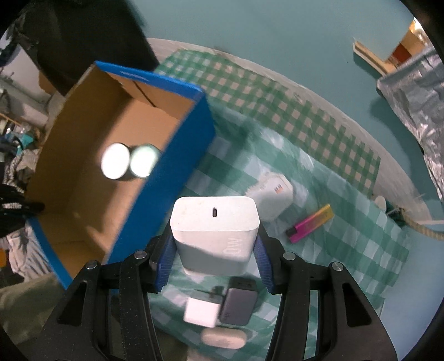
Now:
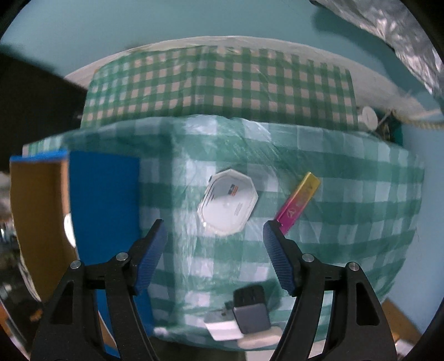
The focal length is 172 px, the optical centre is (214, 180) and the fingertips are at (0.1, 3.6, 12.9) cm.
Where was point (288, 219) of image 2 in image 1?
[303, 231]
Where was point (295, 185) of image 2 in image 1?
[316, 210]
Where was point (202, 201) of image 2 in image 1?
[254, 186]
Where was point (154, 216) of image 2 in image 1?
[202, 181]
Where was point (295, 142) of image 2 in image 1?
[327, 181]
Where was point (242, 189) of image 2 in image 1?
[284, 192]
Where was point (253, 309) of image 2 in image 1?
[247, 295]
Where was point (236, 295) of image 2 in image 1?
[233, 281]
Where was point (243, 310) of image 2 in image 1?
[238, 292]
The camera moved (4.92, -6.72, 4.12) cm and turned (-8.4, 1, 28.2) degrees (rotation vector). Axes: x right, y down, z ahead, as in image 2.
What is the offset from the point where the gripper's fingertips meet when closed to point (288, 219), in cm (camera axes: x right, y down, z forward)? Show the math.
In image 1: (303, 231)
Lens distortion: significant, but it mostly cancels in the depth
With the camera's turn undone = (303, 231) rotated by (8.4, -1, -28.2) degrees = (305, 159)
Parallax in y = 159 - 219 = -60 px
Pixels from centre = 159 - 180 = -21 px
Depth = (focal length * move down - pixels from centre * move ahead) / parallax = (172 * (-6.72) - (-21) * 4.12) / (-60) = (-1155.84 - (-86.52)) / (-60) = -1069.32 / (-60) = 17.8 cm
Right of the camera: about 8.3 cm
Down from the camera: about 4.4 cm
From the fingertips = (right, down, depth) - fingertips = (8.3, 4.4, 17.8) - (0.1, 3.6, 12.9) = (8.2, 0.8, 4.9) cm
Between the fingers? no
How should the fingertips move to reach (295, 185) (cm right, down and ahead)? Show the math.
In image 1: (316, 210)
Lens distortion: too large to triangulate
Estimated depth: about 17.8 cm
Right of the camera: about 9.1 cm
Down from the camera: about 0.6 cm
From the fingertips = (right, down, depth) - fingertips = (9.1, 0.6, 17.8) - (0.1, 3.6, 12.9) = (9.0, -3.0, 4.9) cm
Between the fingers? no
